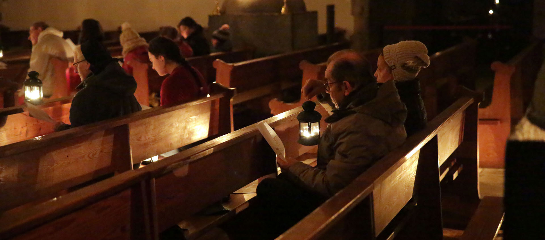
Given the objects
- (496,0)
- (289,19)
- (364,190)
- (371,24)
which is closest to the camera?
(364,190)

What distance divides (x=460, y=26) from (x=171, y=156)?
27.2ft

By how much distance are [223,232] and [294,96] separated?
408 cm

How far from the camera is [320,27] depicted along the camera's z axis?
12.9 meters

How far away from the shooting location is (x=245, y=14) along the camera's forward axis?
835 cm

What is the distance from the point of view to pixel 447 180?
3824 millimetres

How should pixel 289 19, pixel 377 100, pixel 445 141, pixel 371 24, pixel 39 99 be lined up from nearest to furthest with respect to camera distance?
pixel 377 100
pixel 445 141
pixel 39 99
pixel 289 19
pixel 371 24

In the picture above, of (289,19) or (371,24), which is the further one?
(371,24)

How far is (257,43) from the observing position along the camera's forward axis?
8297 millimetres

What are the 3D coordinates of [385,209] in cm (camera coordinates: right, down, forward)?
(52, 41, 238)

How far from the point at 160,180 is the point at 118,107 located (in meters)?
1.37

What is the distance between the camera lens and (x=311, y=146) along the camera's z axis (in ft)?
13.1

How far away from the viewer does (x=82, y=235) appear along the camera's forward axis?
1.85 metres

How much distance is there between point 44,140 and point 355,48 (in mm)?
7501

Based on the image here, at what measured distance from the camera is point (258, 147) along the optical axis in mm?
2967

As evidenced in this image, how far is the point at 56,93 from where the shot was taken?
6109 millimetres

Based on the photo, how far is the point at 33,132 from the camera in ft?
13.5

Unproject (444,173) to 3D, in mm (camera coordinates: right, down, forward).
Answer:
(1241, 386, 3732)

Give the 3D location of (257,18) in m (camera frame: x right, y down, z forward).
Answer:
(-0.24, -1.62, 8.23)

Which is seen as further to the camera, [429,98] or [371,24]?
[371,24]

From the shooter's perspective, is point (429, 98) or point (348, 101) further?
point (429, 98)

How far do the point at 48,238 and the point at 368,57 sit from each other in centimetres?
529

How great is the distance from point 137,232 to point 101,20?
1068cm
